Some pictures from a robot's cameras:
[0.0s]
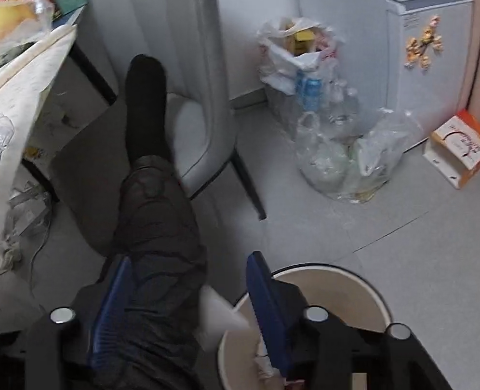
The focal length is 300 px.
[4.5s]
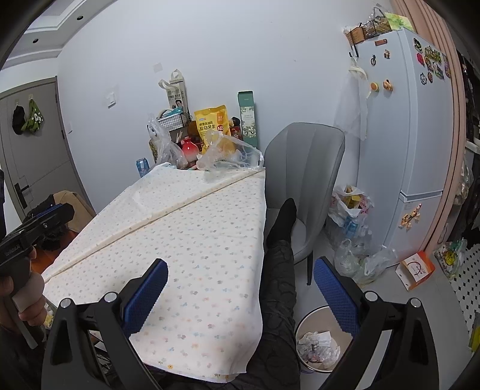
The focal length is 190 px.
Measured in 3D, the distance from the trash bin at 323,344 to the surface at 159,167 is 102.7 cm.
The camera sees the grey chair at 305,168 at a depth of 82.1 cm.
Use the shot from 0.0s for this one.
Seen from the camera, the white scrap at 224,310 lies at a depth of 39.2 cm.
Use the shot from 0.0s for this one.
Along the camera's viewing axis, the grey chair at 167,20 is 58.3 cm out.
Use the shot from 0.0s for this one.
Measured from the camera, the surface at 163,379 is 23.4 cm away.
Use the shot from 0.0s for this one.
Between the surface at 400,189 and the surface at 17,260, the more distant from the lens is the surface at 17,260.
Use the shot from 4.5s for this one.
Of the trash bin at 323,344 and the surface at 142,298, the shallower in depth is the surface at 142,298.
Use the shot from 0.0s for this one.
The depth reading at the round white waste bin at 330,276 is 40.8 cm.
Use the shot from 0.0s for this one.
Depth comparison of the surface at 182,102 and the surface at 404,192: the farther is the surface at 404,192.
